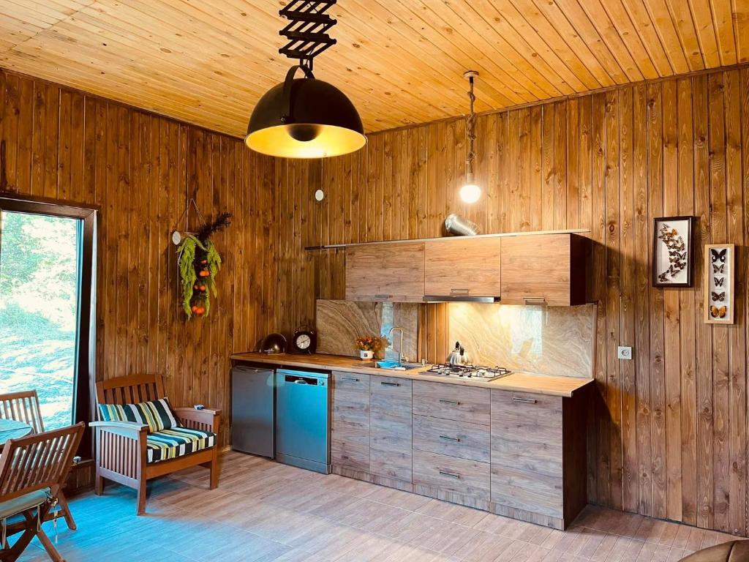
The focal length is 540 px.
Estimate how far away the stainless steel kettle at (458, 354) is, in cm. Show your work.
Edge pixels: (458, 341), (458, 365)
Actual size ≈ 19.6 cm
Apparent size = 365 - 341 = 24 px
Depth = focal length · actual size / apparent size = 540 · 19.6 / 24 = 441.0 cm
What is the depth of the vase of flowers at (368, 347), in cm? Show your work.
Edge pixels: (357, 346), (383, 346)
Actual size ≈ 23.9 cm
Apparent size = 383 - 357 = 26 px
Depth = focal length · actual size / apparent size = 540 · 23.9 / 26 = 496.4 cm
